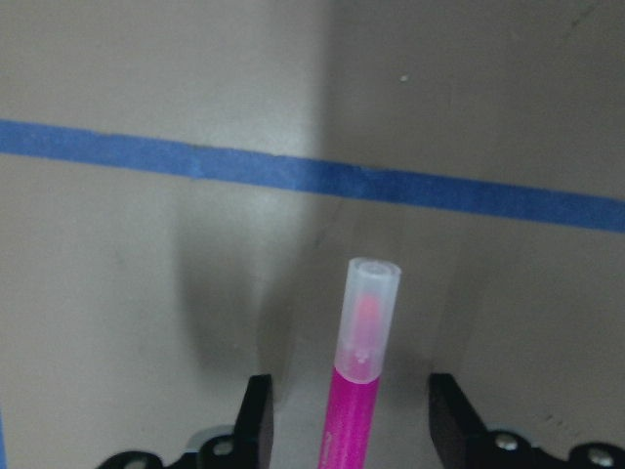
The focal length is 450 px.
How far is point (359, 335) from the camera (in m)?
0.137
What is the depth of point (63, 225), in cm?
14.0
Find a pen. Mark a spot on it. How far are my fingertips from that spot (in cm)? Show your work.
Where the fingertips would meet: at (350, 398), depth ~ 16.0 cm
Pen: at (372, 283), depth ~ 13.2 cm
Forward = object depth - fingertip depth = 13.2 - 16.0 = -2.8 cm
Right of the fingertips ~ 0.4 cm
Down from the fingertips ~ -4.4 cm
Straight-line distance = sqrt(forward**2 + right**2 + down**2) = sqrt((-2.8)**2 + 0.4**2 + (-4.4)**2) = 5.2 cm
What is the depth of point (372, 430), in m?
0.160
